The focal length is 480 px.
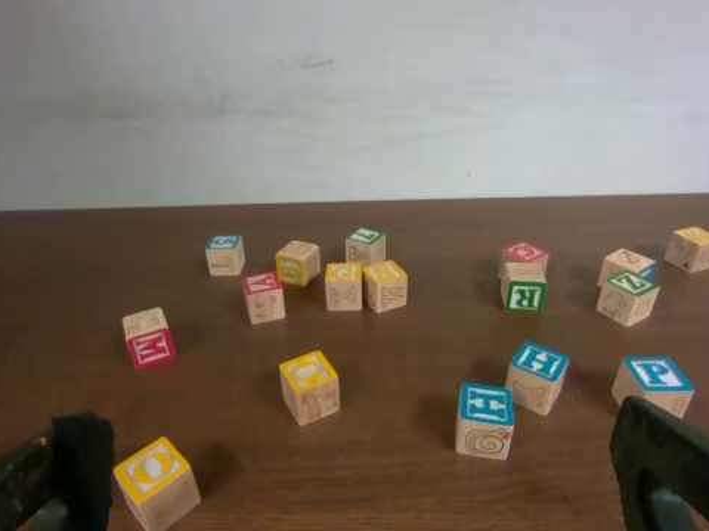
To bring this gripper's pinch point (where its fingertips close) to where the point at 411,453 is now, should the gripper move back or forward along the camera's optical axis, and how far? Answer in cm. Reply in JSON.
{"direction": "forward", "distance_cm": 19.5}

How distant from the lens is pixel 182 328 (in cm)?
40.0

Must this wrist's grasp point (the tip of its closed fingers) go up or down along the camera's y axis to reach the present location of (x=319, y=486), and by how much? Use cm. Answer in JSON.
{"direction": "down", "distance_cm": 9.2}

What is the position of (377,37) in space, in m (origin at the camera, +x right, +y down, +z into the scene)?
(0.025, -0.251, 0.527)

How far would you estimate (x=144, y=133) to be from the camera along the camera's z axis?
0.580 m

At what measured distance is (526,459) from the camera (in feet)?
0.934

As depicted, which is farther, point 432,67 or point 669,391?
point 432,67

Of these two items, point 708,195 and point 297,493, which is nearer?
point 297,493

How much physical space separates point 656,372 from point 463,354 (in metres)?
0.125

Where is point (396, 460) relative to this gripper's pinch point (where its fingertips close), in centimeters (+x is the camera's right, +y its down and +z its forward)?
(2.7, 8.3, 19.0)

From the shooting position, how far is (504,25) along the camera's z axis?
521mm

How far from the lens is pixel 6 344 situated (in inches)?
15.20

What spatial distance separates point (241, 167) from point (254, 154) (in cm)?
2.5

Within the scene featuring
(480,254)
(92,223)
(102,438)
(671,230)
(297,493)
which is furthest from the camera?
(92,223)

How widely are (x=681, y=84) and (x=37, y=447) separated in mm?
683

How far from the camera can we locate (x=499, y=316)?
1.331ft

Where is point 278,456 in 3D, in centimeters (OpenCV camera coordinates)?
(-4.6, 11.6, 28.9)

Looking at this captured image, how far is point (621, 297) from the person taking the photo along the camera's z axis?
0.386 metres

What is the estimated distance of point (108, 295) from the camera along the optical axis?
0.446 metres

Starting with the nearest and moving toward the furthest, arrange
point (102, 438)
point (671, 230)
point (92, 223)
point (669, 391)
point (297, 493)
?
1. point (102, 438)
2. point (297, 493)
3. point (669, 391)
4. point (671, 230)
5. point (92, 223)

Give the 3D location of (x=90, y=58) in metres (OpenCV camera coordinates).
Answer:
(-0.300, -0.236, 0.537)

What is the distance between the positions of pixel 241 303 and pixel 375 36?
0.326m

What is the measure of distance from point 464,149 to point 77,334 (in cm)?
46.2

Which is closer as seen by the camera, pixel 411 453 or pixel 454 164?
pixel 411 453

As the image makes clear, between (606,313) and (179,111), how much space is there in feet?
1.651

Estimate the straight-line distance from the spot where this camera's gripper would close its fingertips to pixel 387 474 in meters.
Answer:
0.204

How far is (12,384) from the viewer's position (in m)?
0.347
